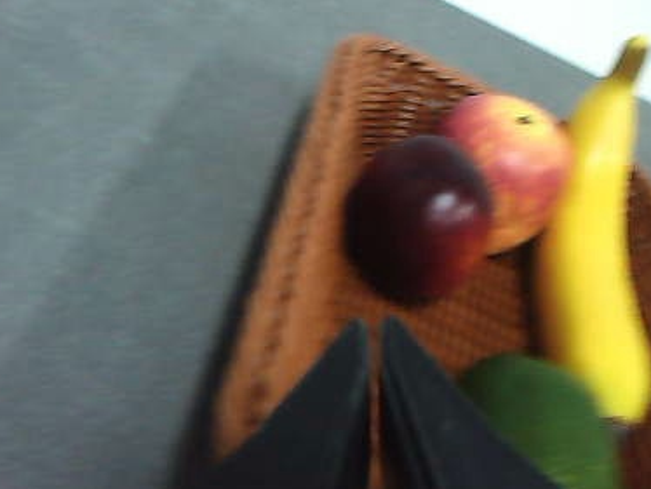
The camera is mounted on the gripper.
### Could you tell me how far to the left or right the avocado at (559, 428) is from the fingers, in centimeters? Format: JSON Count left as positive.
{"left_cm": -5.4}

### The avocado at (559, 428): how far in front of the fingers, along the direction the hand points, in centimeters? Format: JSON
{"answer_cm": 9.0}

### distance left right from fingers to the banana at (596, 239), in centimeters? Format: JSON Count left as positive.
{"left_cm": -10.1}

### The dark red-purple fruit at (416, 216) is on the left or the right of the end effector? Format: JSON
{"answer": "right"}

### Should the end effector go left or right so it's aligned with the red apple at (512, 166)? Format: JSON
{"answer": "right"}

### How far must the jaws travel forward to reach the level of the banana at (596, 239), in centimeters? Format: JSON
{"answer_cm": 22.4}

